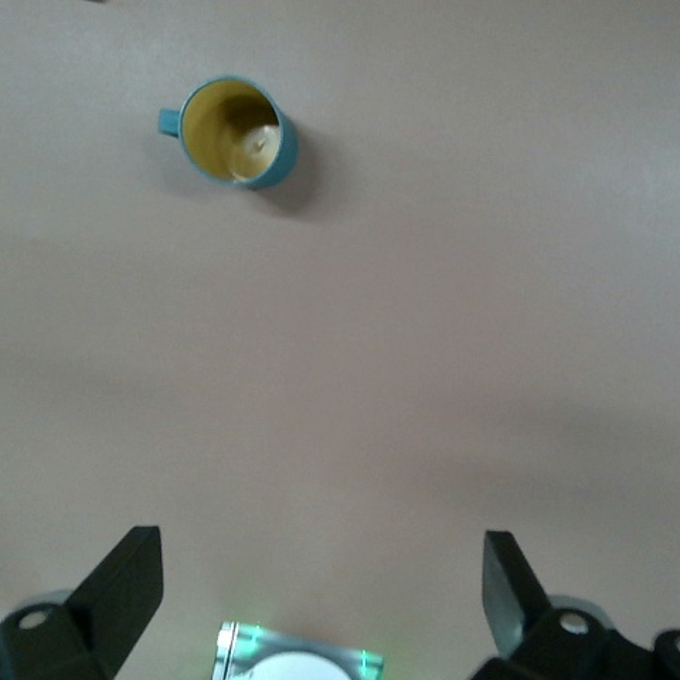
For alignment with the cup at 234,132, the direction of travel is left.
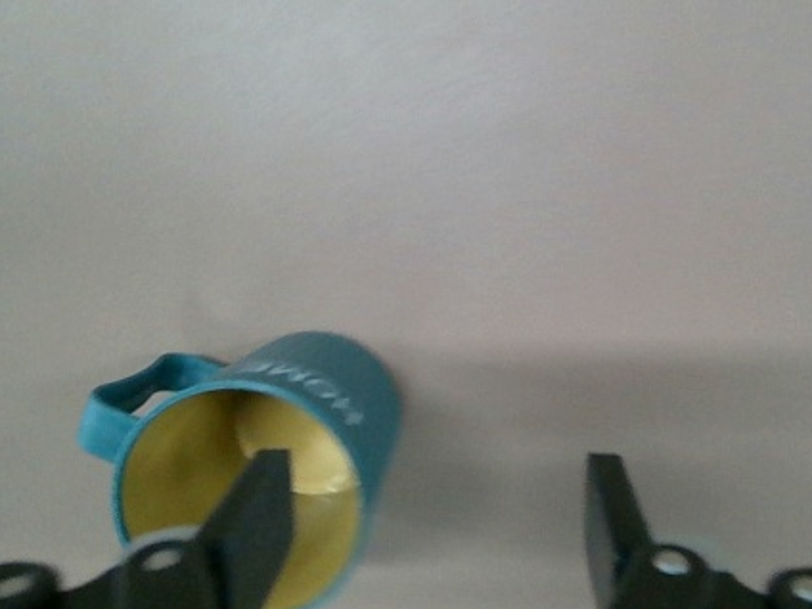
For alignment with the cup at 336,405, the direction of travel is left.
